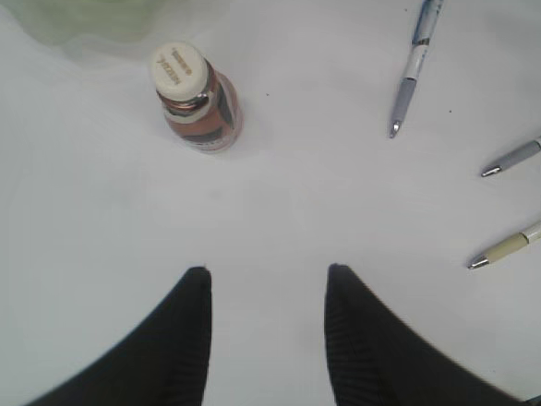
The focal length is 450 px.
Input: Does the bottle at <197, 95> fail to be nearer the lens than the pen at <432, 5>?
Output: No
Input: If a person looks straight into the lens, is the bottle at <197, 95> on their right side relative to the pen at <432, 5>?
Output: Yes
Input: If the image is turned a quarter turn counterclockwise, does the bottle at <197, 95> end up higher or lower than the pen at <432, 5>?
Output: Lower
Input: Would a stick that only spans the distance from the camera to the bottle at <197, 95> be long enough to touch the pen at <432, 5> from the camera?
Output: No
